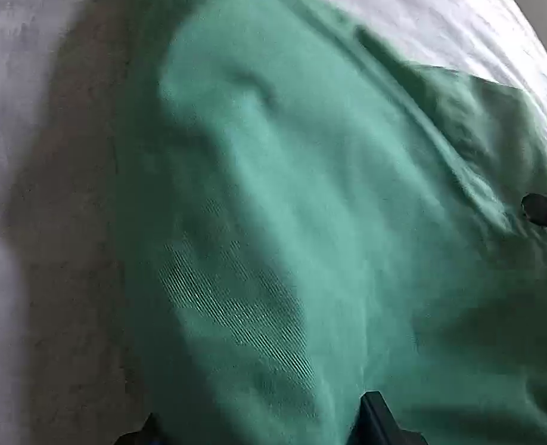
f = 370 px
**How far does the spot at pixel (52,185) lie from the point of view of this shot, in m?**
roughly 0.149 m

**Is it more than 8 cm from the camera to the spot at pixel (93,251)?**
yep

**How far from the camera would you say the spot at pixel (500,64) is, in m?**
roughly 0.368 m

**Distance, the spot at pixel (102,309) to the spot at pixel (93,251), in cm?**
roughly 2.6 cm

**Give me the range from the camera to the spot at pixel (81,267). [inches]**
roughly 5.6 in

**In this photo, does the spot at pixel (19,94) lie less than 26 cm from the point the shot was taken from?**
yep

